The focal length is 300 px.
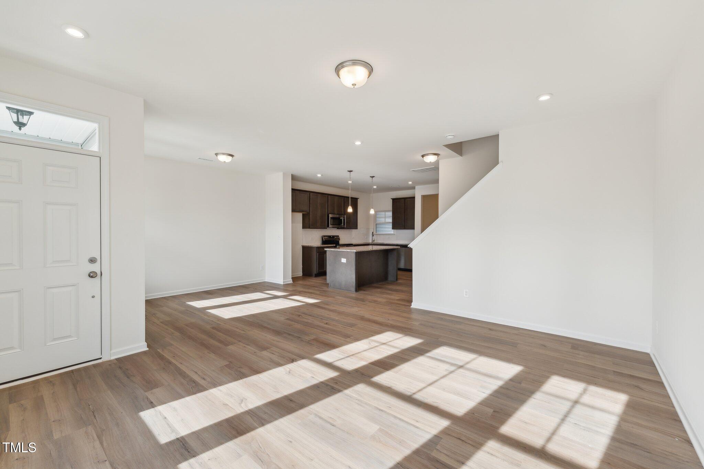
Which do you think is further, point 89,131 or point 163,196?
point 163,196

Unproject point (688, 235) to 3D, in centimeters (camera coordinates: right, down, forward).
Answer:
(234, 0, 207)

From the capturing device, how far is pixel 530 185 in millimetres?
3943

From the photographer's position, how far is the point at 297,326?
411cm

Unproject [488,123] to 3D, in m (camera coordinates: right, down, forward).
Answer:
(1.81, -1.47, 3.93)

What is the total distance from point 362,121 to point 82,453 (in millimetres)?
3916

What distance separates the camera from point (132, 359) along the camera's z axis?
3047 mm

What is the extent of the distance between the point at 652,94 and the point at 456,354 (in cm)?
336

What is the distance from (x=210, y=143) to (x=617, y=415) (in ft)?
18.9

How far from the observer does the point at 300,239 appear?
8.84m

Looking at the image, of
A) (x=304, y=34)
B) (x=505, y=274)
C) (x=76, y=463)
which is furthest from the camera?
(x=505, y=274)

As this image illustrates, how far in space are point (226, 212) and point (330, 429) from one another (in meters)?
5.99

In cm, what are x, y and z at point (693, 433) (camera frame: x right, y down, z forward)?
(215, 125, 186)

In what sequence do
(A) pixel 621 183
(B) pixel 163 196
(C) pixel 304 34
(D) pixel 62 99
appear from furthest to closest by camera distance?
1. (B) pixel 163 196
2. (A) pixel 621 183
3. (D) pixel 62 99
4. (C) pixel 304 34

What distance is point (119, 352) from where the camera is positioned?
10.2ft

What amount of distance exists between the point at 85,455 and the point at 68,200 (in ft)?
7.40

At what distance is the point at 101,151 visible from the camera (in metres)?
2.98

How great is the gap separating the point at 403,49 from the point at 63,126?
3248mm

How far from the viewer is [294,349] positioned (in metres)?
3.32

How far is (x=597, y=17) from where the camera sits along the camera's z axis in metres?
1.98

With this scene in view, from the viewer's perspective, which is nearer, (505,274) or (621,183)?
(621,183)

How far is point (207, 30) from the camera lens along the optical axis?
7.00 feet
